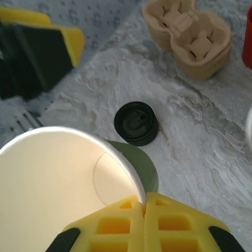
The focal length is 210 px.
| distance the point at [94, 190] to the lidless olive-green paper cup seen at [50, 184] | 4.3 cm. |
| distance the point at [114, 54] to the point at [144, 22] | 13.7 cm. |
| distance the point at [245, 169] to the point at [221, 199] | 7.5 cm. |
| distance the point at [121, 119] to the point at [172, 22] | 25.7 cm. |
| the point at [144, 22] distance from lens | 63.4 cm. |
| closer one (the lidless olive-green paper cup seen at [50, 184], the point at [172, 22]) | The lidless olive-green paper cup seen at [50, 184]. |
